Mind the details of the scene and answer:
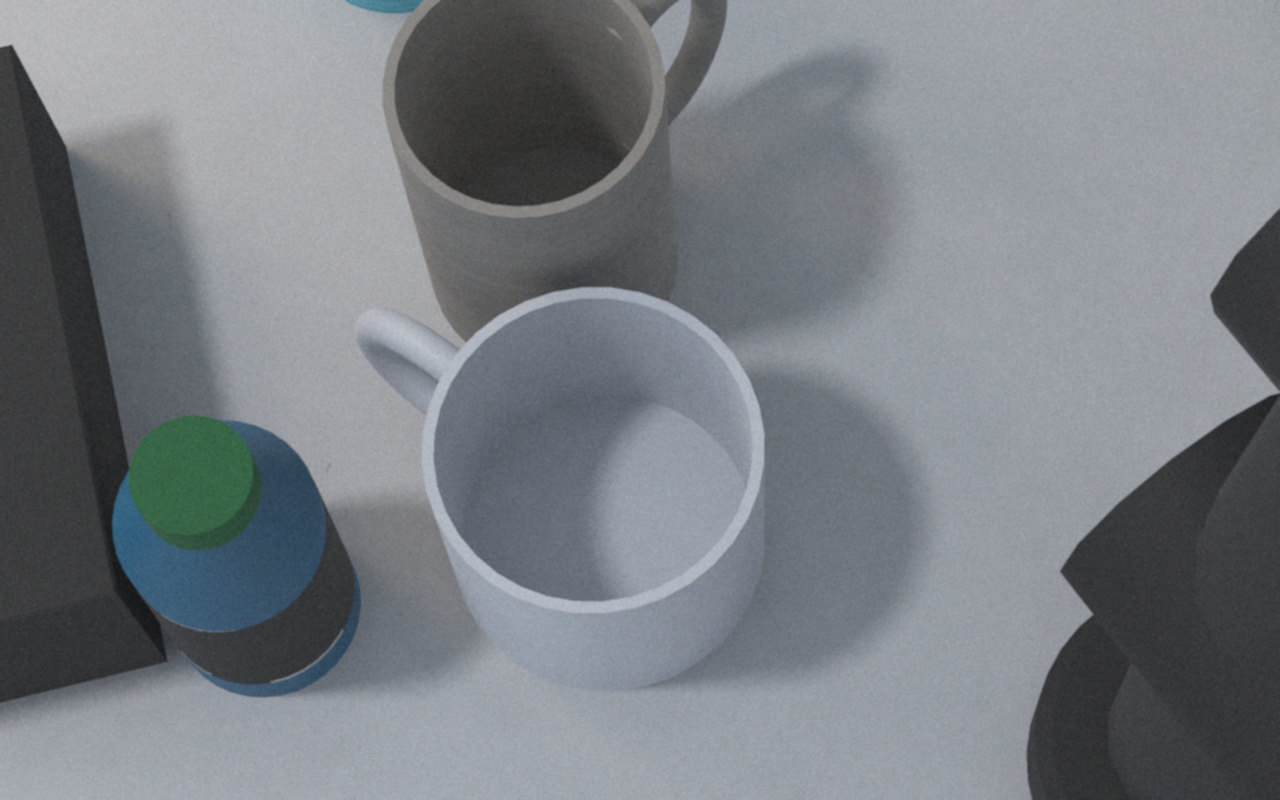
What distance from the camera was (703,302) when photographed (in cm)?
86.7

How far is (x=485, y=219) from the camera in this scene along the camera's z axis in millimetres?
757

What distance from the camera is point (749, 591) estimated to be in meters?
0.826

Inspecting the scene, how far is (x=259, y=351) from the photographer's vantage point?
34.15 inches

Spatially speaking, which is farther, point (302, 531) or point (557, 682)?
point (557, 682)

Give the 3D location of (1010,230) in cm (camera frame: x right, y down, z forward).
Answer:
(10.5, -4.8, 87.0)

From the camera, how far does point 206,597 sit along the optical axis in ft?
2.468

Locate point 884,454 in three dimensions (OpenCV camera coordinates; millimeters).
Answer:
(68, 15, 850)

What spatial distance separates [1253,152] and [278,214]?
280mm

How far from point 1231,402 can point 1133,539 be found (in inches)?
8.28

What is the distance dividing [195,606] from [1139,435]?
268 mm

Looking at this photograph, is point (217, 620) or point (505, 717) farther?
point (505, 717)

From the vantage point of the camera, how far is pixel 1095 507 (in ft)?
2.764

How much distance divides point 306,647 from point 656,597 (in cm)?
10.5

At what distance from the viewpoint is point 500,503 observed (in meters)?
0.845

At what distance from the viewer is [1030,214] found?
87.2 cm

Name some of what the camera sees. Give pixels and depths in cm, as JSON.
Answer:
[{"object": "bottle", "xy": [237, 555], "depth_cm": 74.5}]

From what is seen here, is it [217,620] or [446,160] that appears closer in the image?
[217,620]
